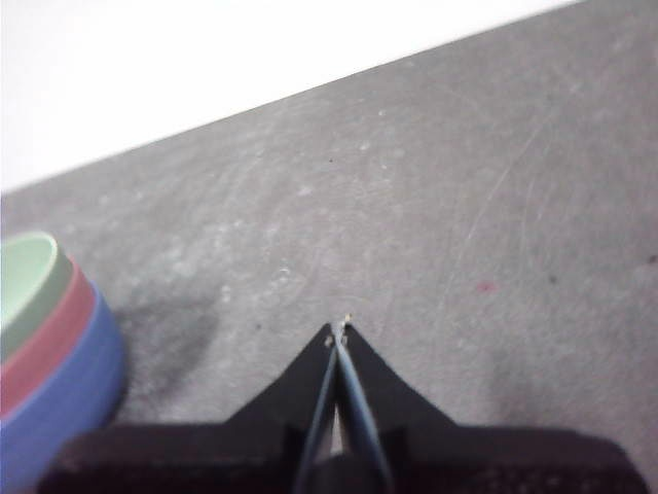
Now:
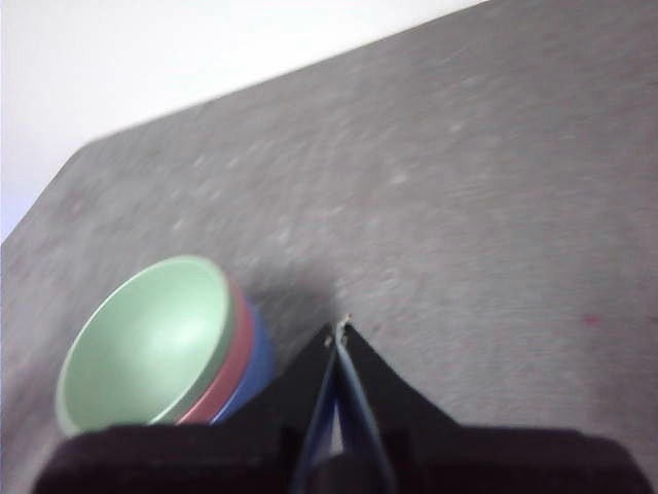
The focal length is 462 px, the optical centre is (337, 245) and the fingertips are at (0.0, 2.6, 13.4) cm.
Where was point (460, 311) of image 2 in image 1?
[351, 297]
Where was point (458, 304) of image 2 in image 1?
[349, 291]
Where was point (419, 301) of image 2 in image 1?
[309, 294]
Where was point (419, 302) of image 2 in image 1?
[309, 295]
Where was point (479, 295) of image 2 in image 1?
[372, 281]
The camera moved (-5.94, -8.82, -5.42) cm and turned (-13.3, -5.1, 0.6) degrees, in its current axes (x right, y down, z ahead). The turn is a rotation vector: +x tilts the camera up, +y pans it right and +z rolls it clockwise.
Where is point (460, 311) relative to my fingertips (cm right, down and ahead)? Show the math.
Match in image 1: (351, 297)
Lens distortion: small
Corrected for the turn = (351, 297) rotated by (13.3, 5.1, -0.6) degrees = (393, 189)
Disparity in y = 189 - 311 = -122 px
Pixels from centre = 189 - 245 = -56 px
Depth = (focal length * move down - pixels from centre * move ahead) / disparity = (462 * (-8.82) - (-56) * (-5.42)) / (-122) = (-4074.84 - 303.52) / (-122) = -4378.36 / (-122) = 35.9 cm
Right of the camera = (x - centre x) * depth / focal length = (460 - 337) * 35.9 / 462 = 9.6 cm
Down from the camera = (y - centre y) * depth / focal length = (311 - 245) * 35.9 / 462 = 5.1 cm
From the fingertips = (right, down, depth) - fingertips = (9.6, 5.1, 35.9) - (0.0, 2.6, 13.4) = (9.6, 2.5, 22.5) cm
Between the fingers? no
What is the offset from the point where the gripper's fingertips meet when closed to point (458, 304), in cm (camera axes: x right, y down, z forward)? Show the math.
Match in image 1: (349, 291)
Lens distortion: small
Corrected for the turn = (349, 291) rotated by (13.3, 5.1, -0.6) degrees = (391, 183)
Disparity in y = 183 - 304 = -121 px
Pixels from centre = 183 - 245 = -62 px
Depth = (focal length * move down - pixels from centre * move ahead) / disparity = (462 * (-8.82) - (-62) * (-5.42)) / (-121) = (-4074.84 - 336.04) / (-121) = -4410.88 / (-121) = 36.5 cm
Right of the camera = (x - centre x) * depth / focal length = (458 - 337) * 36.5 / 462 = 9.6 cm
Down from the camera = (y - centre y) * depth / focal length = (304 - 245) * 36.5 / 462 = 4.7 cm
From the fingertips = (right, down, depth) - fingertips = (9.6, 4.7, 36.5) - (0.0, 2.6, 13.4) = (9.6, 2.1, 23.1) cm
Between the fingers? no
